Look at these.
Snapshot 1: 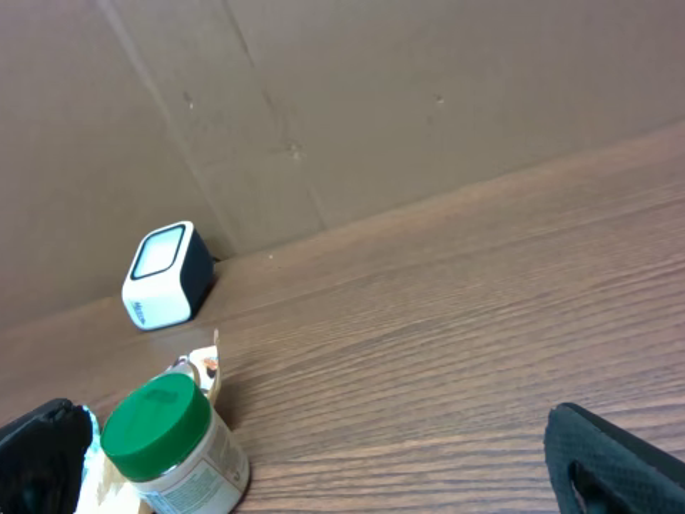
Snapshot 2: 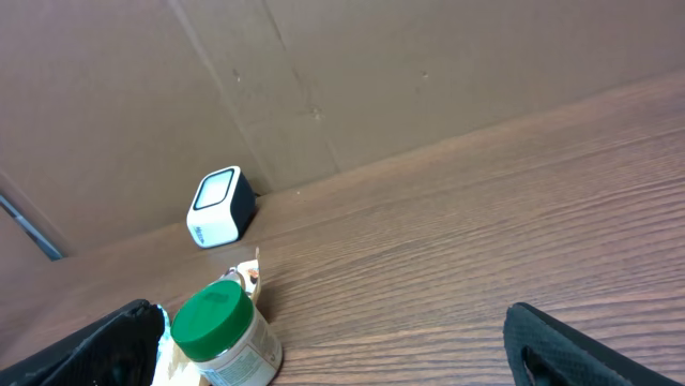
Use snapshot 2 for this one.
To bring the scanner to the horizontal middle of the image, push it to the right.
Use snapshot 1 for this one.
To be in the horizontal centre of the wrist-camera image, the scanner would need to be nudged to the right.
